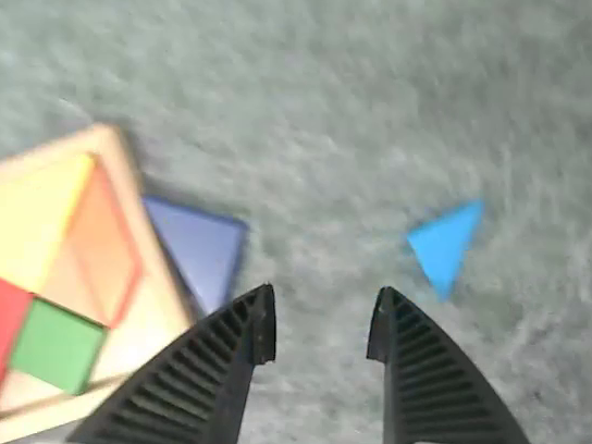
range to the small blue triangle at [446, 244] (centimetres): 21.1
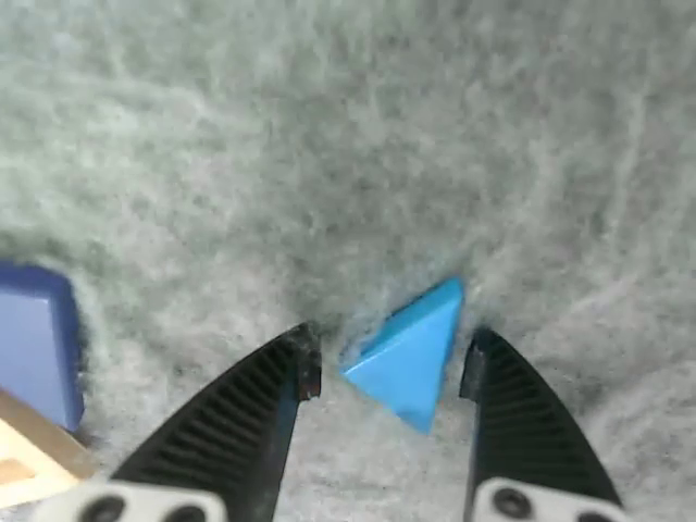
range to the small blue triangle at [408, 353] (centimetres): 11.3
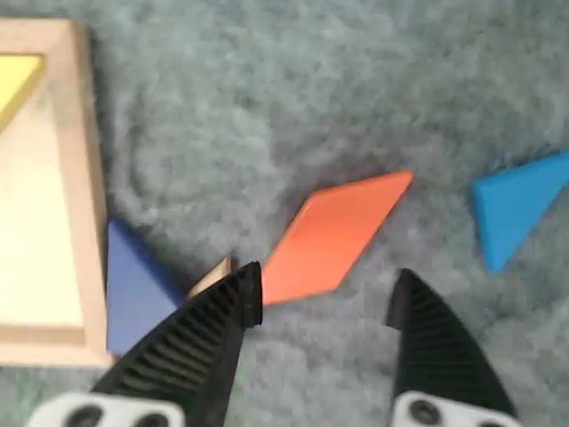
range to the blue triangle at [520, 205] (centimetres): 13.7
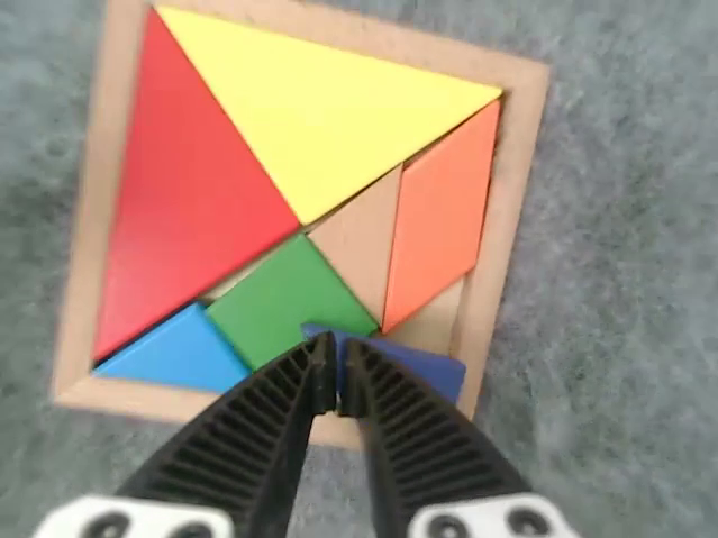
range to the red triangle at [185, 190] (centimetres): 14.4
